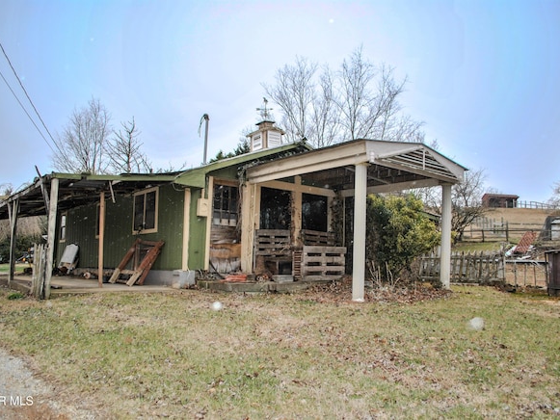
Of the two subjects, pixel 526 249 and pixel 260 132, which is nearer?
pixel 260 132

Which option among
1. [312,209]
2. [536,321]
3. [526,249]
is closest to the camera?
[536,321]

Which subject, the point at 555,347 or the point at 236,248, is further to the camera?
the point at 236,248

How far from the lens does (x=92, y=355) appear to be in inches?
196

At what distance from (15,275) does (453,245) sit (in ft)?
78.2

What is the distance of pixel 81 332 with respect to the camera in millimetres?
5971

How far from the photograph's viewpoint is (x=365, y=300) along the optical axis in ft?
29.5

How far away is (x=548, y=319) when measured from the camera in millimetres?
7220

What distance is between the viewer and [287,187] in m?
12.9

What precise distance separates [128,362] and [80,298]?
472 centimetres

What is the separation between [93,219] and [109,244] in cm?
198

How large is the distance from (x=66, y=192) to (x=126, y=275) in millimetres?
2776

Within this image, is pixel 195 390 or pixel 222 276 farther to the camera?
pixel 222 276

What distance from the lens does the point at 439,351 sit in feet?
16.8

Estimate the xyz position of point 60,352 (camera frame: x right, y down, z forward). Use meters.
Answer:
(-2.56, 1.66, 5.15)

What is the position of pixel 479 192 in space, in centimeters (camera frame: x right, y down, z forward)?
(1553, -139, 3361)

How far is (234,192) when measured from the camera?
40.2 ft

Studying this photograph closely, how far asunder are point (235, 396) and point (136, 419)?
84 cm

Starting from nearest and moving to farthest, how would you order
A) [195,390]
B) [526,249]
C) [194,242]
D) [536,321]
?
[195,390], [536,321], [194,242], [526,249]

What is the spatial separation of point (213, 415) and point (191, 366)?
1226 millimetres

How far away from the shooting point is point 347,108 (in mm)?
27672

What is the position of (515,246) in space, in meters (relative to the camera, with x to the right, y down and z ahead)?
(14.33, 2.20, 26.26)

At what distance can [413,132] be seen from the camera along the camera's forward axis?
89.3 ft
